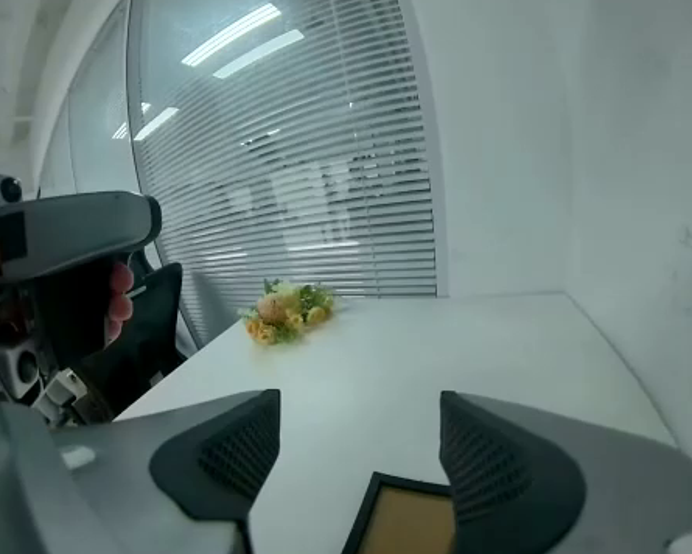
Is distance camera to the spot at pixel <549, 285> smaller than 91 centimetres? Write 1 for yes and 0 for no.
1

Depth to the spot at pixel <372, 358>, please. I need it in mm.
394 millimetres

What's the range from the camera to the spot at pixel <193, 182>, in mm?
718 millimetres

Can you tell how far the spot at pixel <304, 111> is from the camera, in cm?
52.0 centimetres

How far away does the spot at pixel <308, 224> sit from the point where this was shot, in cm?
63.4 centimetres

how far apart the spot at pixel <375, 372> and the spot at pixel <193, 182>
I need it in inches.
33.0 inches

